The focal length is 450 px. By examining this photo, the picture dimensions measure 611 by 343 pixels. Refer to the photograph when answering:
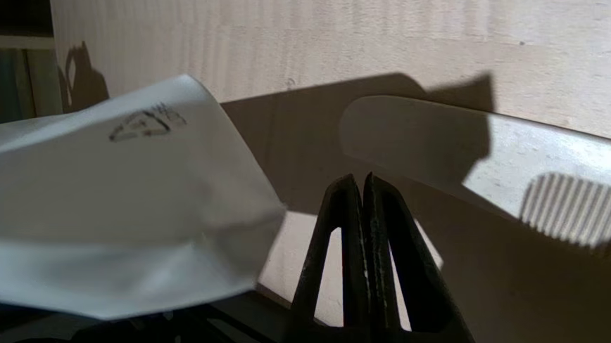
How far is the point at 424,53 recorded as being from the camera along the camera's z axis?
0.435 ft

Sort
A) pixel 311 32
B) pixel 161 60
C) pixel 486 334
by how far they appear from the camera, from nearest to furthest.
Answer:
pixel 486 334 → pixel 311 32 → pixel 161 60

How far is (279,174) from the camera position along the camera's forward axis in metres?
0.189

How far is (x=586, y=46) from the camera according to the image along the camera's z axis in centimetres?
10.2

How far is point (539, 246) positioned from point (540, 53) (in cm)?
4.9

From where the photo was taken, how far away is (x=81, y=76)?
1.082 feet

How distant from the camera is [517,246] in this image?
12.0 cm

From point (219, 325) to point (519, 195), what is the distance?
0.409m

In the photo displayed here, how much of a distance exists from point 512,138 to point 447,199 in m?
0.027

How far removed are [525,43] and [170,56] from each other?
0.178 meters

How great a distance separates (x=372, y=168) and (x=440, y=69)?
4.0 centimetres

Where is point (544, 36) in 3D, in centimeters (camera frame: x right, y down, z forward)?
(5.7, -3.2, 10.9)

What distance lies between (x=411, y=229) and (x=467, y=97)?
46 millimetres

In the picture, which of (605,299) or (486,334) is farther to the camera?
(486,334)

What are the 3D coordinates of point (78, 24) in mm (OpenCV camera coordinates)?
(-153, -99, 318)

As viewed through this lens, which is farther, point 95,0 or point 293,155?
point 95,0

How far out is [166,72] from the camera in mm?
243

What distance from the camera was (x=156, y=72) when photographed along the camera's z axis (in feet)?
0.821

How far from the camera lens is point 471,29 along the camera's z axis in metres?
0.122

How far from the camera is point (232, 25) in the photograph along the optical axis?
0.197 m

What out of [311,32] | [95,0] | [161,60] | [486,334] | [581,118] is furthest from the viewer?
[95,0]

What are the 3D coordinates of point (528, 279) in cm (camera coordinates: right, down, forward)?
(6.1, 3.0, 11.9)

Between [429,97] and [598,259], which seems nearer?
[598,259]
